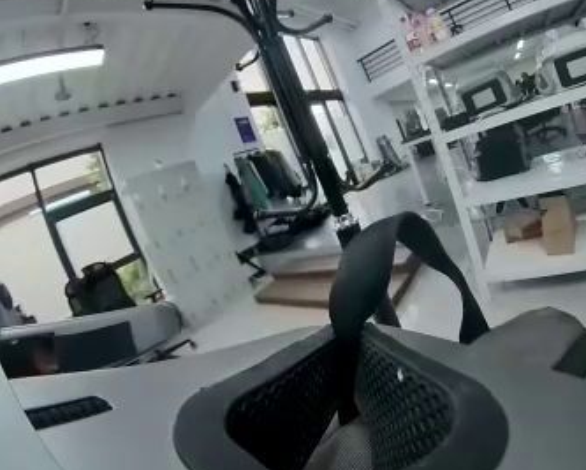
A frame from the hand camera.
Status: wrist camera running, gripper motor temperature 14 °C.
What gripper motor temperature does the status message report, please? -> The reported gripper motor temperature is 14 °C.
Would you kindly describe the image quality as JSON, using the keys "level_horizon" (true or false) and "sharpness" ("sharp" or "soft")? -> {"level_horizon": false, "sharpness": "soft"}
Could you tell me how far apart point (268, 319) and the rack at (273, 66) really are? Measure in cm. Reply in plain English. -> Looks like 239 cm.
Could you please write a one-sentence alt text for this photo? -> A tilted view of a bright indoor workspace with a black strap in the foreground, white shelving on the right, and hanging clothes and large windows behind.
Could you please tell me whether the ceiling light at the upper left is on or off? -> The ceiling light is on.
